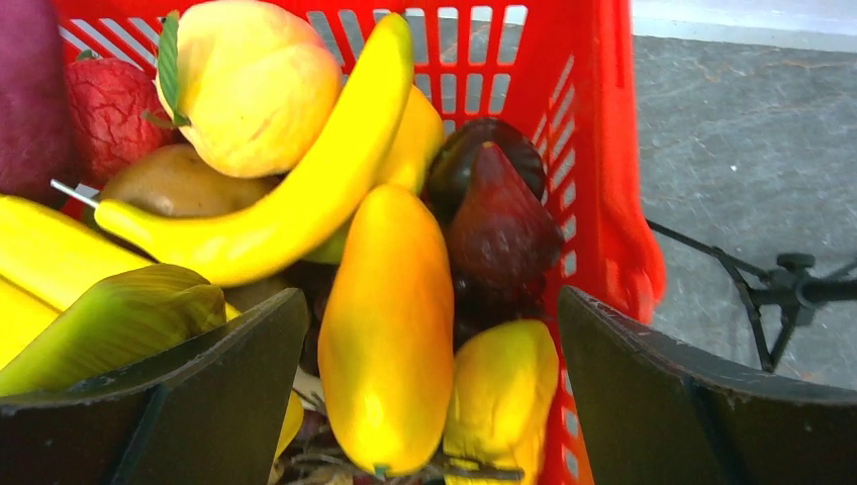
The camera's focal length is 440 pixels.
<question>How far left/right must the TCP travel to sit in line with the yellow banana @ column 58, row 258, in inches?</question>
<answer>Left 6.1 inches.</answer>
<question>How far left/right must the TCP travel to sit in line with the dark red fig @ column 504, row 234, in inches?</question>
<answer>Right 1.2 inches.</answer>
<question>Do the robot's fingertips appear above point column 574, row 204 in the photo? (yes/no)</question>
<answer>No.</answer>
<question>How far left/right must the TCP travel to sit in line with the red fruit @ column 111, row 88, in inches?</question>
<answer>Left 6.7 inches.</answer>
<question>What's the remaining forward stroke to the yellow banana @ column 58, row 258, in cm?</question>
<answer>3.0 centimetres.</answer>
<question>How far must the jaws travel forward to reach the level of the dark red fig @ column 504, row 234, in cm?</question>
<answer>3.4 centimetres.</answer>
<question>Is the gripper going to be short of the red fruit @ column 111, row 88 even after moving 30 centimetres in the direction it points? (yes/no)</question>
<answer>No.</answer>
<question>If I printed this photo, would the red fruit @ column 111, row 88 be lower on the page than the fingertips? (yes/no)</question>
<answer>No.</answer>
